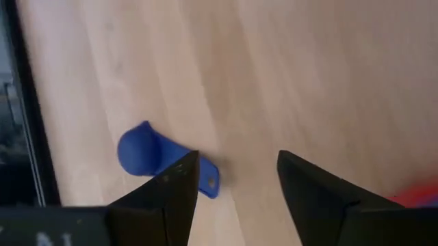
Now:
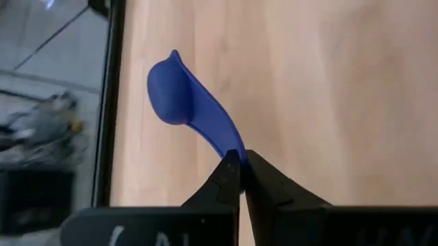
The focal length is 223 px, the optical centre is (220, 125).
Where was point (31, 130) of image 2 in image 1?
out of view
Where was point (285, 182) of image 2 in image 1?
on the gripper
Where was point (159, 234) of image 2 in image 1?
on the gripper
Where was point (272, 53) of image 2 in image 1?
[149, 37]
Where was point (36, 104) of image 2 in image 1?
out of view
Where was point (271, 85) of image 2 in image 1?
[154, 70]
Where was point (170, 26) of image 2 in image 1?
[63, 13]
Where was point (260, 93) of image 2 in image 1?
[147, 79]
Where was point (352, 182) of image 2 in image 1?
[220, 150]
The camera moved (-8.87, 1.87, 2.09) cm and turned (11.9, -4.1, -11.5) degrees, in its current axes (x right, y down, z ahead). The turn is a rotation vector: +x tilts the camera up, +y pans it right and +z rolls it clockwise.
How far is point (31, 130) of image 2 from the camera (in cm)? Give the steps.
Match in image 1: out of view, so can't triangulate
Depth by eye ≈ 237.6 cm
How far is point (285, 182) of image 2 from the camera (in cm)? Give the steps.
Match in image 1: it moves with the camera, so can't triangulate
Depth by eye ≈ 7.2 cm
